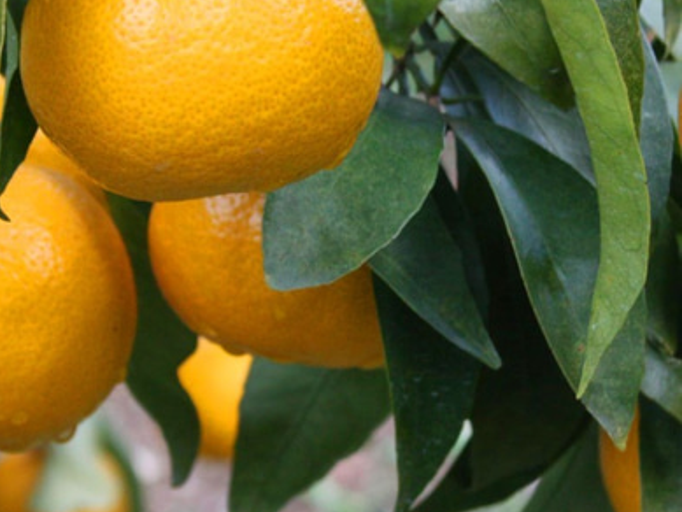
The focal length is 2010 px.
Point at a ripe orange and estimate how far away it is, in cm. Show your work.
Position in the image: (200, 49)
Edge pixels: (21, 49), (379, 46)
Apparent span = √((379 - 21)² + (49 - 46)²) = 358 px
Physical span ≈ 6.7 cm
Distance = focal length · physical span / apparent span = 2010 · 6.7 / 358 = 37.6 cm
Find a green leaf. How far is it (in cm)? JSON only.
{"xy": [591, 67], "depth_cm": 37.2}
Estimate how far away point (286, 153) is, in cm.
38.4
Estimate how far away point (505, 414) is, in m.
0.480
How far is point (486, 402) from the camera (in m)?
0.481
